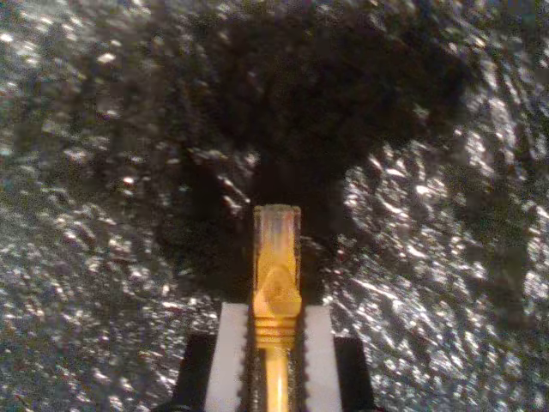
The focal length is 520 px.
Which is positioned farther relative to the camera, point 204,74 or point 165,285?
point 165,285

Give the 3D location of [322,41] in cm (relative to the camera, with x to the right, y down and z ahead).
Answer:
(0.9, -3.6, 11.6)

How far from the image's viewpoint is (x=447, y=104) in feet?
0.409

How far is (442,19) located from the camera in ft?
0.382

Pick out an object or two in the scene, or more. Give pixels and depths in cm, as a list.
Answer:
- mat (103,257): 13.5 cm

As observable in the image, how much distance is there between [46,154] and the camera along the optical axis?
0.121 metres

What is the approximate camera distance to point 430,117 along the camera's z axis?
0.126m

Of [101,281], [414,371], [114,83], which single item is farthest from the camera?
[414,371]

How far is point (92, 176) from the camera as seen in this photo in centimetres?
12.5

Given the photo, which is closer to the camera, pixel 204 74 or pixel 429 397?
pixel 204 74

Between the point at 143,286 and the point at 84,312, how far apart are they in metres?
0.018

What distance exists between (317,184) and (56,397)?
0.326 feet

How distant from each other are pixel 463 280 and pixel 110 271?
97 mm

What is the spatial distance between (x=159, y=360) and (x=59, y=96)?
0.079 m

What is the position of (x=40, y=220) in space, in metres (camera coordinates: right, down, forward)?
(-0.059, 0.004, 0.128)

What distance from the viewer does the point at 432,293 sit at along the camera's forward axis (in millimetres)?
150

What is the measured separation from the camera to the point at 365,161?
129 millimetres

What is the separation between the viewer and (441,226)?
0.459ft
